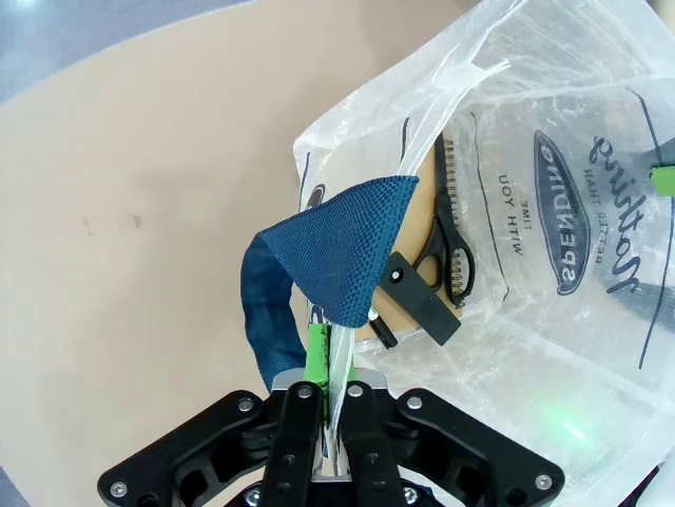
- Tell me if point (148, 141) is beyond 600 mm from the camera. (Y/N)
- N.
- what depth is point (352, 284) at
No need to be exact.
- Approx. 105 mm.
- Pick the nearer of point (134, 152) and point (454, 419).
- Point (454, 419).
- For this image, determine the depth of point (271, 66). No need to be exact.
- Approx. 346 mm.
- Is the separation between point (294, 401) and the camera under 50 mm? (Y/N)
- N.
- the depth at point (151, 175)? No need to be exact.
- Approx. 333 mm.
